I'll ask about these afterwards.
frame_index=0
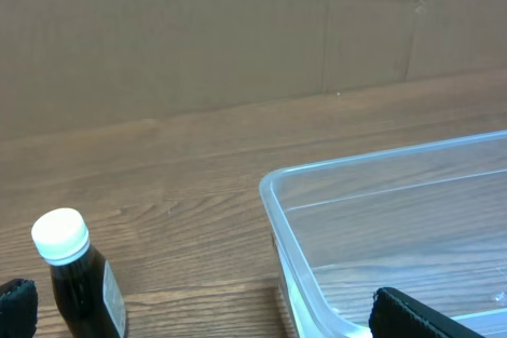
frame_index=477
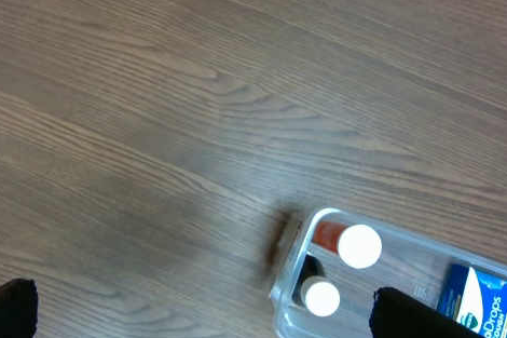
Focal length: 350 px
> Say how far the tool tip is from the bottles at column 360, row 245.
about 222 millimetres
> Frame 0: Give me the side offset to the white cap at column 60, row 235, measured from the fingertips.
81 millimetres left
